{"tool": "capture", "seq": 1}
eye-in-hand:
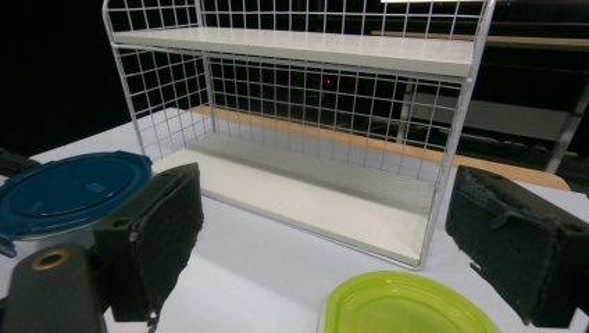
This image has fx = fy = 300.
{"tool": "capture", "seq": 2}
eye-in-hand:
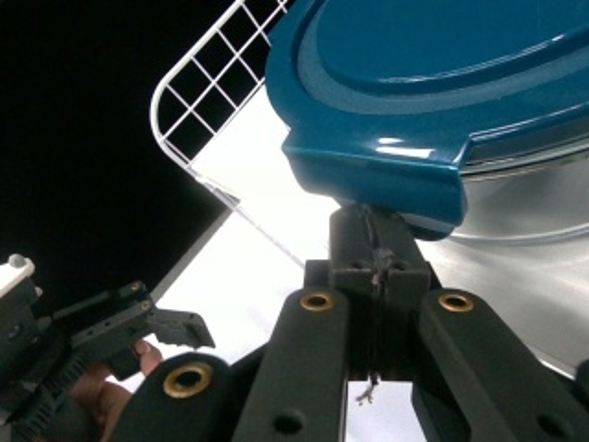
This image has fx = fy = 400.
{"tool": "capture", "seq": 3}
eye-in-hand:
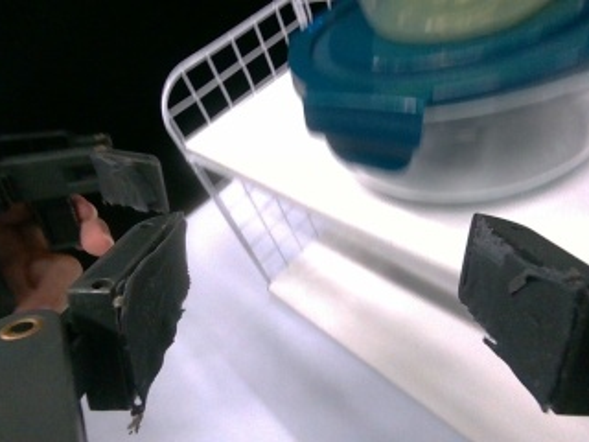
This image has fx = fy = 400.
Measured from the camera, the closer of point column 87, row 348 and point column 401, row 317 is point column 87, row 348.
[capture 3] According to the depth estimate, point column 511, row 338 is 3 in from the camera.
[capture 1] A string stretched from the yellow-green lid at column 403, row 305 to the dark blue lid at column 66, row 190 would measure 13 in.
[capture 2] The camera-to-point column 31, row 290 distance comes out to 9 in.
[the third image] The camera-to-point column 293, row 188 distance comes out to 9 in.
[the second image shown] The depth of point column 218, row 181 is 10 in.
